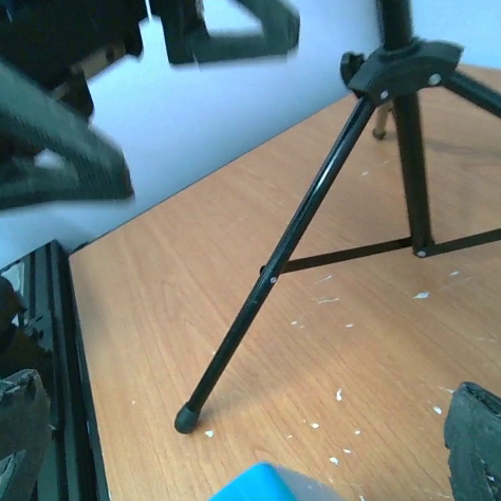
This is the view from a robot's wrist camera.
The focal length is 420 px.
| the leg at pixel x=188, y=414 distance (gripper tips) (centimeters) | 27.7 |
